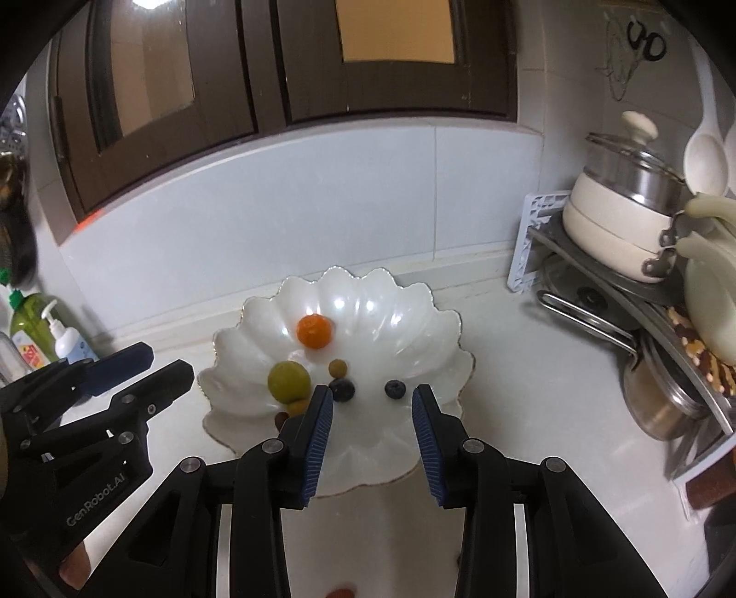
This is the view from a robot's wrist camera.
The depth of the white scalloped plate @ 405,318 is 34.7cm.
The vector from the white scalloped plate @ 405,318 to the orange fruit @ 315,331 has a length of 11.2cm.
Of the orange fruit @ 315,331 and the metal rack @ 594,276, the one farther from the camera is the orange fruit.
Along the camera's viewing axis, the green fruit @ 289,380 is 28.1cm out.
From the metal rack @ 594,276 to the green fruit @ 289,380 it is 35.3cm.
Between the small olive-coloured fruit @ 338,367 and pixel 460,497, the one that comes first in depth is pixel 460,497.
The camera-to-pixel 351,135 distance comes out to 27.8cm.
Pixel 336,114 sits 30.6cm from the camera.
